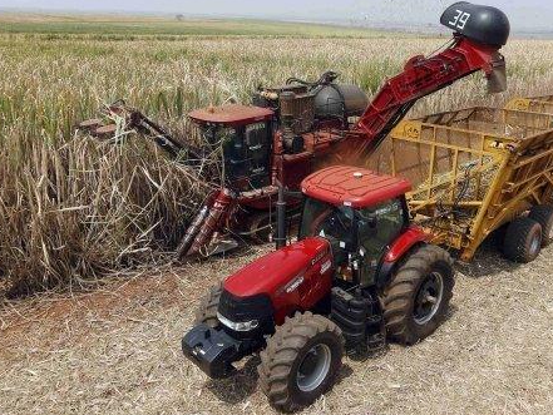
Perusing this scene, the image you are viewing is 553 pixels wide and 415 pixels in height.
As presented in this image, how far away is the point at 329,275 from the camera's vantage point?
5.27 metres

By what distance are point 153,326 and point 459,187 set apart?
4.68 metres

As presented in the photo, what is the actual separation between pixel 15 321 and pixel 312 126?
5.91m

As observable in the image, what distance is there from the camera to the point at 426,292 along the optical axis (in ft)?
18.9

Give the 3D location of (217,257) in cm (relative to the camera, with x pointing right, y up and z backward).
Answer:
(-88, -76, -799)

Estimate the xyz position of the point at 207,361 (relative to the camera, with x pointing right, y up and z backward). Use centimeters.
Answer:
(-59, -134, -457)

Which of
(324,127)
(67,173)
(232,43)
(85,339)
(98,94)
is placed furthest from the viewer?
(232,43)

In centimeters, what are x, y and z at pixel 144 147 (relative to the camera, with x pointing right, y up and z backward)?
(-189, 87, -772)

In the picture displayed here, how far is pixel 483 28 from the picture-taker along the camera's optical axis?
26.2ft

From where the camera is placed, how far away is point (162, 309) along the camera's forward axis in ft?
21.6

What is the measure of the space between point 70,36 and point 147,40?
617cm

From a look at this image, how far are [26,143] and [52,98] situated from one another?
1.28 metres

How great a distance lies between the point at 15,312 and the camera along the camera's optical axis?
6432 millimetres

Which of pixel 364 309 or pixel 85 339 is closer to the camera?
pixel 364 309

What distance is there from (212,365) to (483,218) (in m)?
4.23

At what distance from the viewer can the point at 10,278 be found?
6.64 metres

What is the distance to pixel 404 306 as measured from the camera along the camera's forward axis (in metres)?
5.26

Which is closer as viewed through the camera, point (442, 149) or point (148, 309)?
point (148, 309)

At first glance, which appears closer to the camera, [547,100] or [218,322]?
[218,322]

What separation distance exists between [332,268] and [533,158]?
12.3 ft

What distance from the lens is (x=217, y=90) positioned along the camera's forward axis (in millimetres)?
9966

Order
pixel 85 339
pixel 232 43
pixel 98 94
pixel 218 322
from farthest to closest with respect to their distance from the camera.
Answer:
pixel 232 43
pixel 98 94
pixel 85 339
pixel 218 322

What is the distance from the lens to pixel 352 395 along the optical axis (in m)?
4.91
